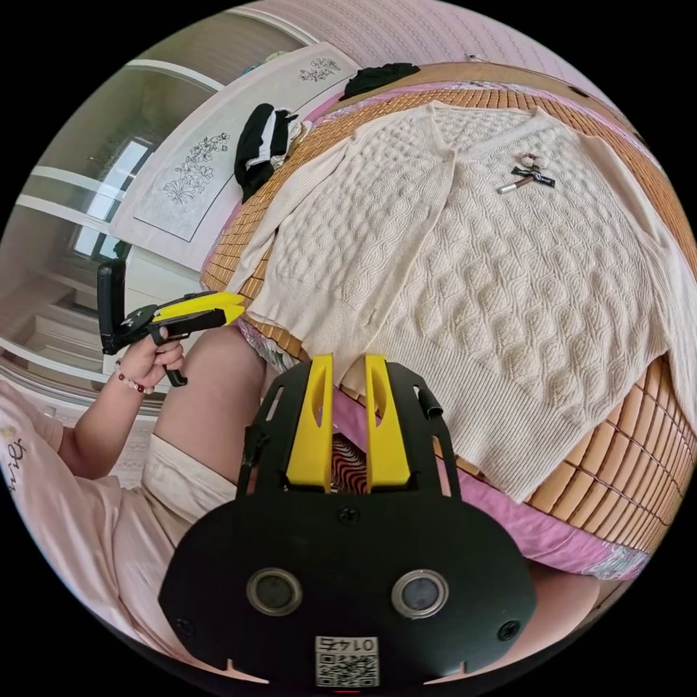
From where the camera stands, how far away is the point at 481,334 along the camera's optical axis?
14.6 cm

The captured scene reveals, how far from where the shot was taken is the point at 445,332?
16.3cm

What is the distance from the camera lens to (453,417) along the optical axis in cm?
14.9

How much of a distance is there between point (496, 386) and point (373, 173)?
1.147 feet

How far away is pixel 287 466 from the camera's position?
0.061 meters

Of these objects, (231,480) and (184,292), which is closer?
(231,480)

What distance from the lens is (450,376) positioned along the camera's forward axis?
0.513 ft

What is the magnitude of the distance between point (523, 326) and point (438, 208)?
15.3cm

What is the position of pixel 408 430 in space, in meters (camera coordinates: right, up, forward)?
(0.022, -0.028, 0.073)

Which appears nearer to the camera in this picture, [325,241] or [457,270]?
[457,270]

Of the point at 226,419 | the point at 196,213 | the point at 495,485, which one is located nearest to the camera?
the point at 495,485

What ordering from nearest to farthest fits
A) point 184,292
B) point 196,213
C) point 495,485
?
point 495,485
point 196,213
point 184,292

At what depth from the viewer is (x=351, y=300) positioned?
220mm

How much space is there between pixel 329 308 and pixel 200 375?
0.965 ft

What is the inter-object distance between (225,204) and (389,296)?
3.685ft

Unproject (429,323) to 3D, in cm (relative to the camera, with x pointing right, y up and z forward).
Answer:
(7.0, 2.9, 17.0)

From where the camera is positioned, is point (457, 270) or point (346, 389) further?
point (346, 389)

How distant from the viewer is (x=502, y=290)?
0.140 meters

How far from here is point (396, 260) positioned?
0.197 m

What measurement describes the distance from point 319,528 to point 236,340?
0.458 metres

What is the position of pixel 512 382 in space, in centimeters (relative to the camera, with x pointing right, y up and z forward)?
(12.6, -2.0, 12.7)

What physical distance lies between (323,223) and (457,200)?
0.202 m

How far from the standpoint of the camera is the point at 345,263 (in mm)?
235
